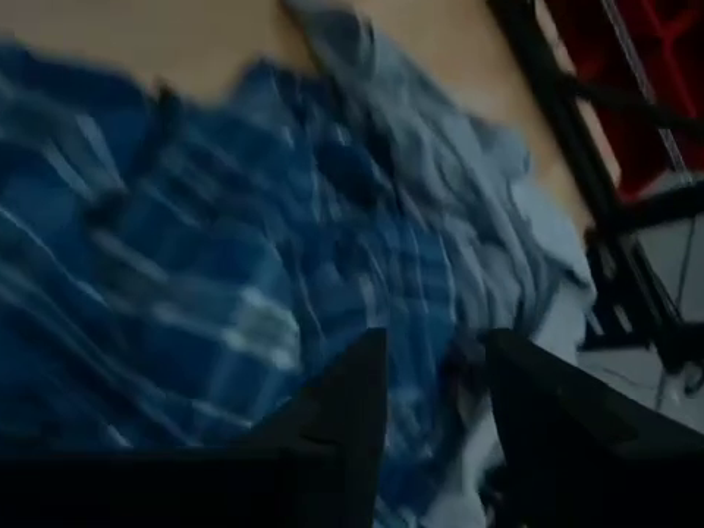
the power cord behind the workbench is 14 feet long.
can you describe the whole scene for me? a crumpled blue plaid cloth and some greyish fabric are piled on a light tan surface, with dark gripper fingers reaching in from the bottom. at the upper right there's a black frame with something red behind it. the picture is pretty dim and a bit blurry.
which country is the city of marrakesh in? marrakesh is in morocco.
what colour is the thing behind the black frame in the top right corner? it's red.
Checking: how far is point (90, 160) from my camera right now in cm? 20.1 cm from the camera.
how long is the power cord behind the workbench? 14 feet
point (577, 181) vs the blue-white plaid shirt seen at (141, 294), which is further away I'd go with point (577, 181).
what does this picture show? it's a dim close-up of a gripper over a heap of rumpled fabric, some of it plaid.
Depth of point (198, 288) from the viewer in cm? 18.8 cm from the camera.
